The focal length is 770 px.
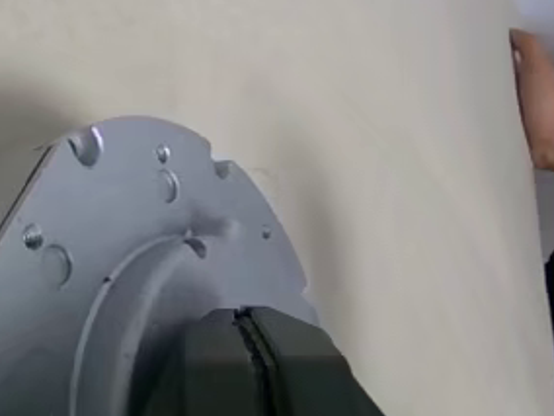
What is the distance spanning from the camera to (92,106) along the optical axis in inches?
6.06

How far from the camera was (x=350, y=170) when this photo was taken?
28.2 cm

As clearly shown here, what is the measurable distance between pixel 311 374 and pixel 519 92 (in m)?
0.81

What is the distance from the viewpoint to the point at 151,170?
11.2 centimetres

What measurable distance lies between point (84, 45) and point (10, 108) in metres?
0.03

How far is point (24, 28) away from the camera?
0.14 metres

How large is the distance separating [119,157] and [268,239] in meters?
0.04

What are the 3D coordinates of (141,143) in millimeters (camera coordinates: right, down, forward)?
(-20, -9, 112)

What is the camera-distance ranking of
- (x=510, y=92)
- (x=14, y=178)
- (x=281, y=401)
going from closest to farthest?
(x=281, y=401) < (x=14, y=178) < (x=510, y=92)

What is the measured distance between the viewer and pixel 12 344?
0.08 metres

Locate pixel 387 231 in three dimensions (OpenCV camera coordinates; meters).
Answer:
(0.041, 0.009, 0.306)

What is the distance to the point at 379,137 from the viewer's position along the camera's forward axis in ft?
1.06

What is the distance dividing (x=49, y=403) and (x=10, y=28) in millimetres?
76

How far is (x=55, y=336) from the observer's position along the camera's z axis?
0.292 ft

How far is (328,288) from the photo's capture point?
242 millimetres

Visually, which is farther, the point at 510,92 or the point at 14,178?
the point at 510,92

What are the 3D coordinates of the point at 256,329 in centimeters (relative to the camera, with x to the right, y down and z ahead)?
(-0.2, 1.4, 8.7)

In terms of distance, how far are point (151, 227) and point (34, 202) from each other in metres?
0.02

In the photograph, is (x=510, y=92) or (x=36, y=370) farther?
(x=510, y=92)

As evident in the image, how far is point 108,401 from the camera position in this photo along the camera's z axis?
9.1 centimetres

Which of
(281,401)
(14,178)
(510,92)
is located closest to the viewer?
(281,401)

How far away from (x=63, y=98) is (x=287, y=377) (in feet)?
0.30
